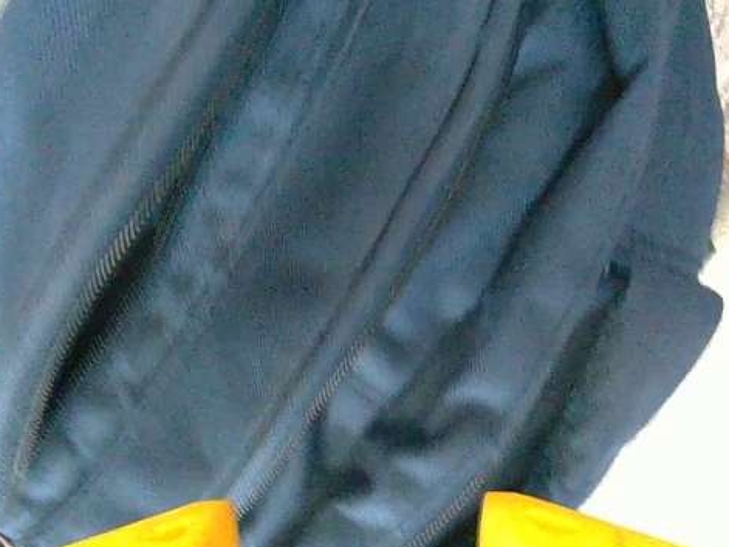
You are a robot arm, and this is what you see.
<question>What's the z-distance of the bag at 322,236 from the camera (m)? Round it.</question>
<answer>The depth is 0.13 meters.</answer>
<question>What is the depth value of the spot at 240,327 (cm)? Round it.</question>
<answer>13 centimeters or so.</answer>
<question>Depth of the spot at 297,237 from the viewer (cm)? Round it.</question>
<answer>Roughly 13 centimeters.</answer>
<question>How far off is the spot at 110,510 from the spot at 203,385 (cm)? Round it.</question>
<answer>Roughly 5 centimeters.</answer>
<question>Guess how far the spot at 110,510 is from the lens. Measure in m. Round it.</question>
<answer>Roughly 0.15 meters from the viewpoint.</answer>
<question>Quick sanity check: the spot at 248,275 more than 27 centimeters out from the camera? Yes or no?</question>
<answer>No</answer>
